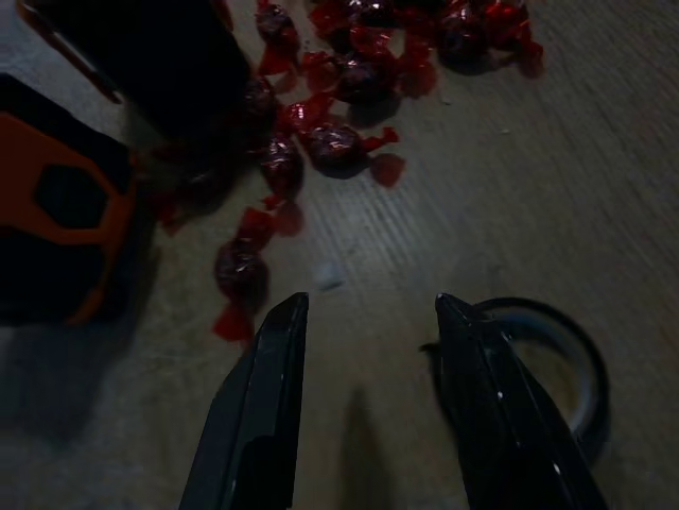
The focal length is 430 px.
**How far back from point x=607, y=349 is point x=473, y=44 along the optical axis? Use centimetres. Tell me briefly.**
Looks like 4.4 cm.

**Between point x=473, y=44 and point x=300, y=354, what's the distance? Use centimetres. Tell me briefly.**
Just about 14.5 cm.

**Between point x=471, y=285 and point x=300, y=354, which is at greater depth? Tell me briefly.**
Point x=471, y=285, by depth.

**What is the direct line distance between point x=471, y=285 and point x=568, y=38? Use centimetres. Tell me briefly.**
Estimated: 11.0 cm.

